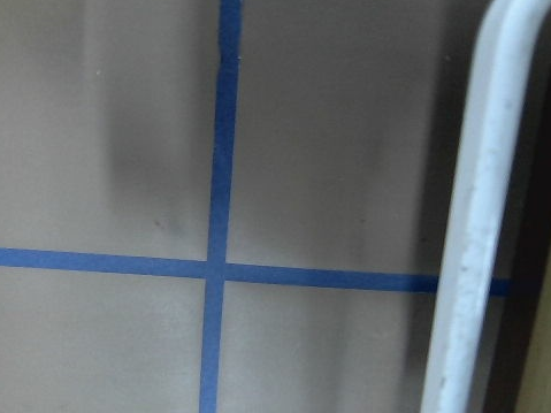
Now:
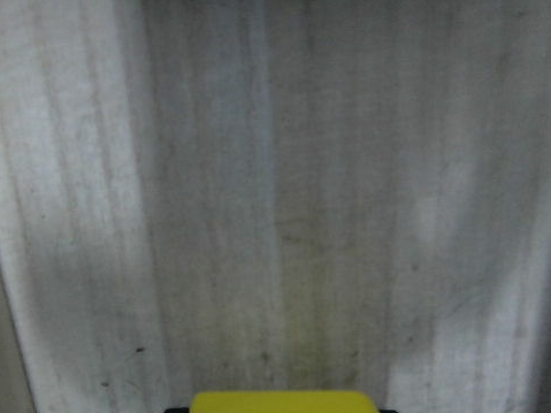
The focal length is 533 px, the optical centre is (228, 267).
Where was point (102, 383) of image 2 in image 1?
out of view
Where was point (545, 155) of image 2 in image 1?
out of view
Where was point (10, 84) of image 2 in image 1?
out of view
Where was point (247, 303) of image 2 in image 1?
out of view
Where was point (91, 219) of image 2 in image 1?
out of view
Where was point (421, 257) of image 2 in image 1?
out of view
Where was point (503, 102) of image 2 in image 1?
out of view
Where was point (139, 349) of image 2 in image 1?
out of view
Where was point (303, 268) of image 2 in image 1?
out of view
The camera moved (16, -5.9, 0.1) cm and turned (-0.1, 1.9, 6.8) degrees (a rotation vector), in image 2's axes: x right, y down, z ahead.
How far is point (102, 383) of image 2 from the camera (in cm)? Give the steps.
Same point in image 1: out of view, so can't triangulate
Estimated depth ≈ 15.1 cm
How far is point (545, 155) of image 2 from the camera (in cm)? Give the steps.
Same point in image 1: out of view, so can't triangulate
Estimated depth ≈ 13.4 cm
